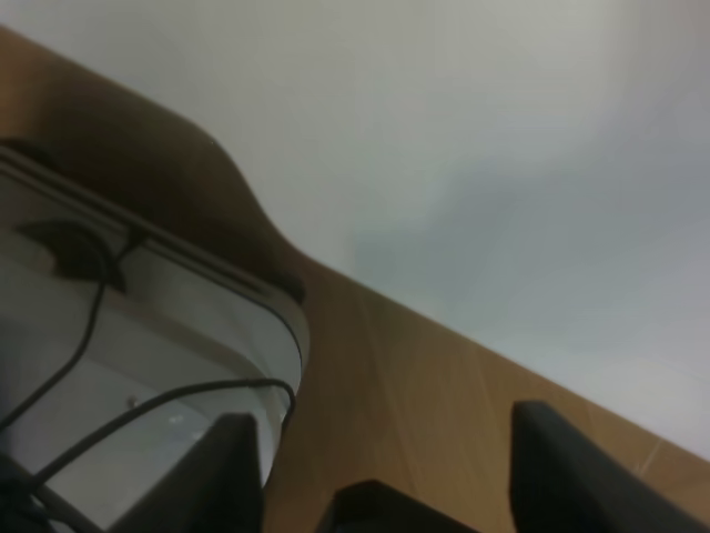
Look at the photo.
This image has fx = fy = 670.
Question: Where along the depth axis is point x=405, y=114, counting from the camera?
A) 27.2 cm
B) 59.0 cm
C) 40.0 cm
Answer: A

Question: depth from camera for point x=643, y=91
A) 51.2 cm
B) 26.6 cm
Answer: B

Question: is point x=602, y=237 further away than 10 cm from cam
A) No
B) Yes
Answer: B

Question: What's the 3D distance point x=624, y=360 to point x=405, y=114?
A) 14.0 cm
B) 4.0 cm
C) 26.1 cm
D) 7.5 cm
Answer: A

